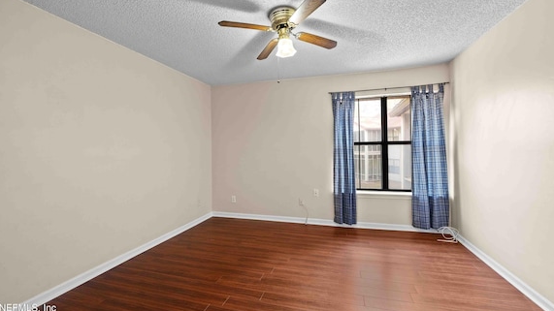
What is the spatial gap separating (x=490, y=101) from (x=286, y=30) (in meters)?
2.30

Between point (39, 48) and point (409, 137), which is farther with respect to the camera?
point (409, 137)

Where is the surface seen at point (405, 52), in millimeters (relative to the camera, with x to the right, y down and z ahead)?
(1641, -1321, 2892)

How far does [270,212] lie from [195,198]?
4.40ft

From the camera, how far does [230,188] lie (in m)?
4.38

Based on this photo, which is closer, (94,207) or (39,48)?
(39,48)

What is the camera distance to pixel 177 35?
2384 millimetres

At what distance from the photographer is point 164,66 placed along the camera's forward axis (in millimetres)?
3264

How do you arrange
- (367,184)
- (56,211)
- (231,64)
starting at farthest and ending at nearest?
(367,184) → (231,64) → (56,211)

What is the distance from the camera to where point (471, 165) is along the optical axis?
9.46ft

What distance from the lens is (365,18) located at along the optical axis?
6.91 feet

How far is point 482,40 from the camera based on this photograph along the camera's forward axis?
2.47m

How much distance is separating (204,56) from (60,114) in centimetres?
163

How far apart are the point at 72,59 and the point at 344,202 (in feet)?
12.7

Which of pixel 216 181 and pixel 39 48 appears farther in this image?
pixel 216 181

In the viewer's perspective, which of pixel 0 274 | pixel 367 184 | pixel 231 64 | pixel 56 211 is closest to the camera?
pixel 0 274

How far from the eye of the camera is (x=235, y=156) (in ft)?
14.2

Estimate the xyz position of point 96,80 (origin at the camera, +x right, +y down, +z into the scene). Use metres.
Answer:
(-1.91, -0.79, 2.39)

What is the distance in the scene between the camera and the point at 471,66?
2.73 meters

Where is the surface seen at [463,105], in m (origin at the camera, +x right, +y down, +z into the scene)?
(2.47, -0.67, 3.01)

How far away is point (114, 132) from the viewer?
102 inches

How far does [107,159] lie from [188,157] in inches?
54.2

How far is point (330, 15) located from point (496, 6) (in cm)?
141
